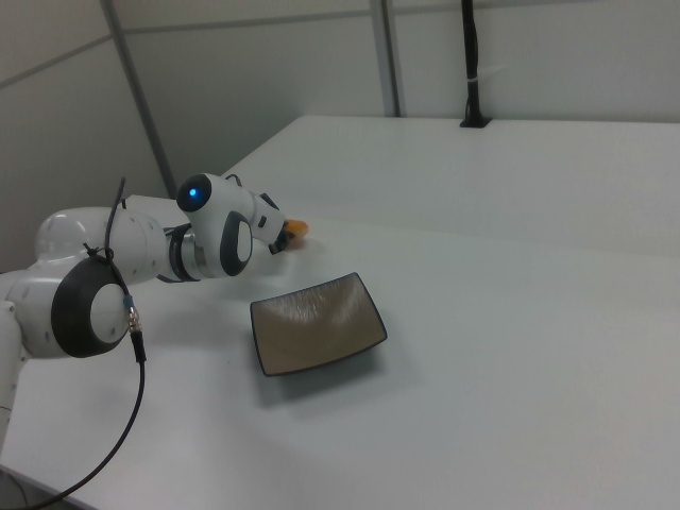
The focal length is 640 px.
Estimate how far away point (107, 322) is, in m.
0.726
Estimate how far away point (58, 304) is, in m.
0.707
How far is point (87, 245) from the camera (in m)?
0.795
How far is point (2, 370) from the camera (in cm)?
66.0
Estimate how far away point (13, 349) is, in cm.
67.9
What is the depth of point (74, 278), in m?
0.722
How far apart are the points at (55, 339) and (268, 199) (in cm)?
68.5
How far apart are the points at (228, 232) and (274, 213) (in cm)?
12.4
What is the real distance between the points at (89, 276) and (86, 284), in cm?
1.2
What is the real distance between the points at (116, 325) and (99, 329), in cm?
2.3
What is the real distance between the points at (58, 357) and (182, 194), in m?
0.410
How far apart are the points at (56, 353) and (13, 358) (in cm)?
6.1
